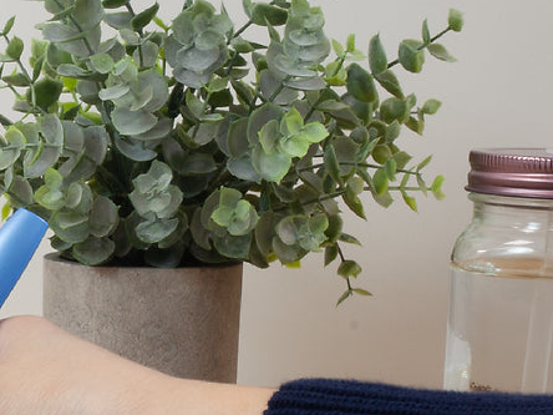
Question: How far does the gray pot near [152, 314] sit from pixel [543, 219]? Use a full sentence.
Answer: In the real scene, pixel [543, 219] and the gray pot near [152, 314] are separated by 14.8 cm, point to point.

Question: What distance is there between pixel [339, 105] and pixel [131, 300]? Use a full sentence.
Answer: Measured point to point, pixel [339, 105] and pixel [131, 300] are 10.6 cm apart.

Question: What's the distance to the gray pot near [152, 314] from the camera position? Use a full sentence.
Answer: The range from the camera to the gray pot near [152, 314] is 82.5 cm.

